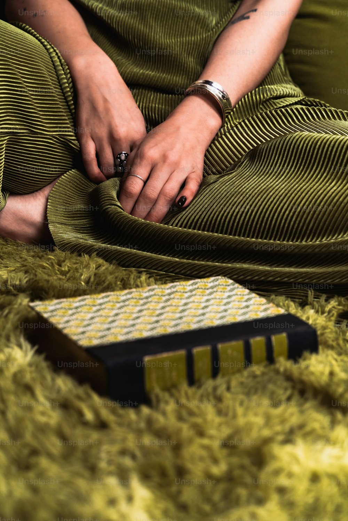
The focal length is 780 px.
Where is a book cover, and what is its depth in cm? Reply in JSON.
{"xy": [166, 335], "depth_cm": 63.6}
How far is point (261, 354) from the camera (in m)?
0.64
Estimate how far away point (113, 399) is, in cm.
60.2
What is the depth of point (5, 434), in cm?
57.0
